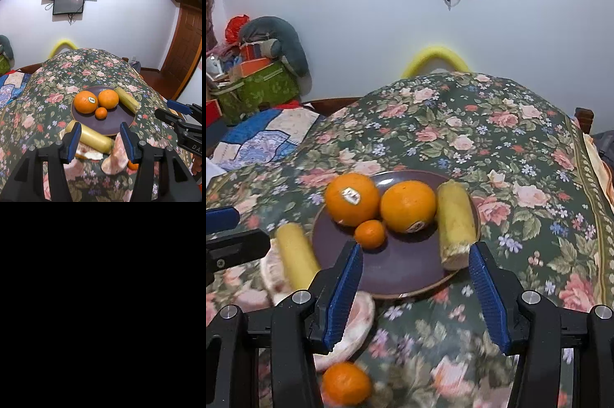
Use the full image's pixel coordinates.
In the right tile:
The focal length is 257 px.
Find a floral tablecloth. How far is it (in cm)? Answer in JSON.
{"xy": [504, 144], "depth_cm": 42.5}
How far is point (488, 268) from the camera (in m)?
0.10
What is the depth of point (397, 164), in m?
0.42
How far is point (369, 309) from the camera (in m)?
0.20
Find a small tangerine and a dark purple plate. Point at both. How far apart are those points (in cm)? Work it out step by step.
Small tangerine: at (371, 234), depth ≈ 26.3 cm
Dark purple plate: at (405, 268), depth ≈ 25.2 cm
Difference across the image ≈ 4.9 cm
Depth difference = 26.3 - 25.2 = 1.1 cm
Distance = sqrt(difference across the image^2 + depth difference^2) = sqrt(4.9^2 + 1.1^2) = 5.0 cm
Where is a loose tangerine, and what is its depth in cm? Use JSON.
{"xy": [346, 384], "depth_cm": 14.0}
